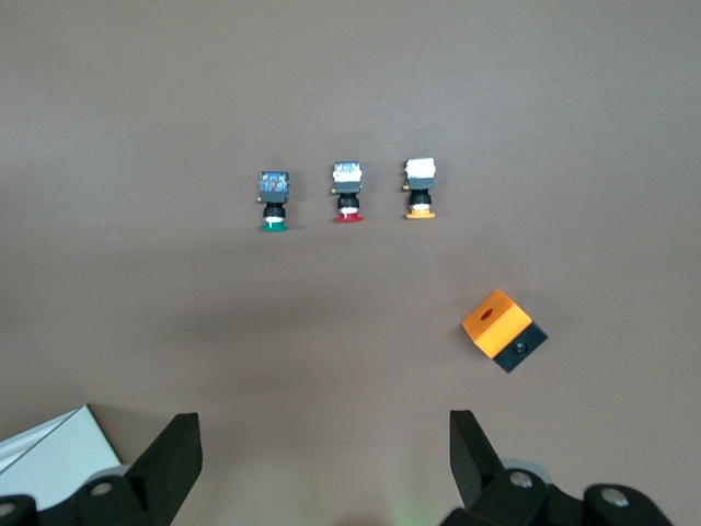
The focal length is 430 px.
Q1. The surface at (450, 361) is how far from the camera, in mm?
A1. 628 mm

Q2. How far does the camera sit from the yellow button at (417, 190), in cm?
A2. 56.0 cm

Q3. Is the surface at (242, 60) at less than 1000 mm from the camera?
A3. yes

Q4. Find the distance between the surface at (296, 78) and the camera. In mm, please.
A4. 550 mm

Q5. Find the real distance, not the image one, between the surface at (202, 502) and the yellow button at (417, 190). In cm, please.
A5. 60.9 cm

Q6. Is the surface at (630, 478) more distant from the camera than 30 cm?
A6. yes

